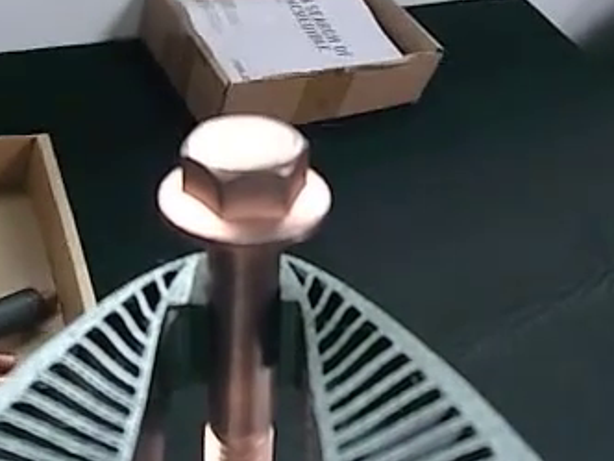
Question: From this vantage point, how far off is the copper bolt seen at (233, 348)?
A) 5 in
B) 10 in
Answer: A

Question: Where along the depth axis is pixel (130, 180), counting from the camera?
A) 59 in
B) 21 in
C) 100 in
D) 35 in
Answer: B

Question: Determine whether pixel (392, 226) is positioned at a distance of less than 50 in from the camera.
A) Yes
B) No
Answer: A

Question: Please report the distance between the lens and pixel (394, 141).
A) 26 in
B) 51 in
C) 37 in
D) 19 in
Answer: A

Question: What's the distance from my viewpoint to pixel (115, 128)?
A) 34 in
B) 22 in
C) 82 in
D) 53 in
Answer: B

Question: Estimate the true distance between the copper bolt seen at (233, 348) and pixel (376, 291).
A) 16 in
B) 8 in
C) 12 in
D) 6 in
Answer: A

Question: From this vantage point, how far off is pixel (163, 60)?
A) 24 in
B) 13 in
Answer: A

